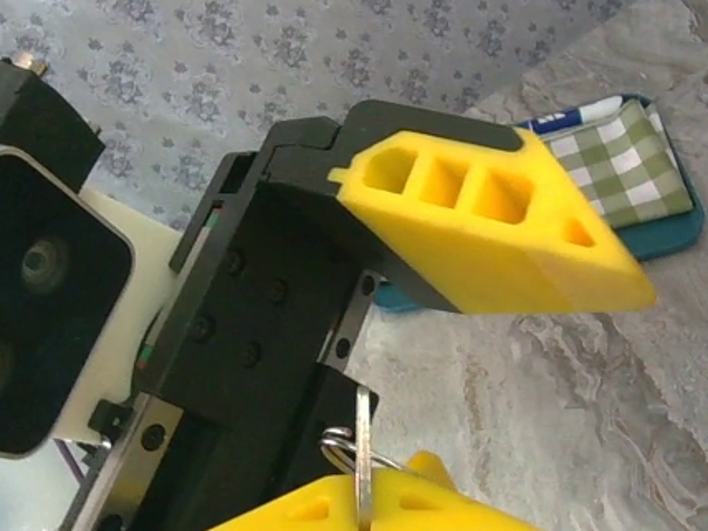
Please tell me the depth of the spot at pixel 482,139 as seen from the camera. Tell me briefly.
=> The spot at pixel 482,139 lies at roughly 13.0 centimetres from the camera.
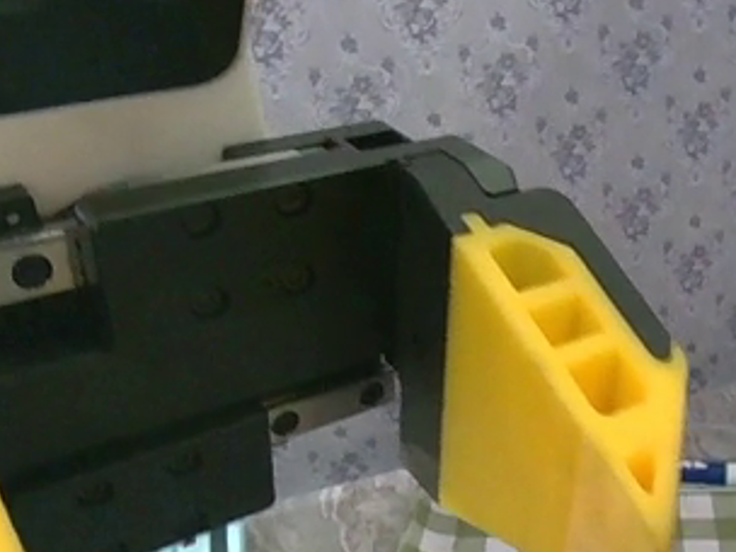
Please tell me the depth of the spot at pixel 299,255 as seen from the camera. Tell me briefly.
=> The spot at pixel 299,255 lies at roughly 16.4 centimetres from the camera.
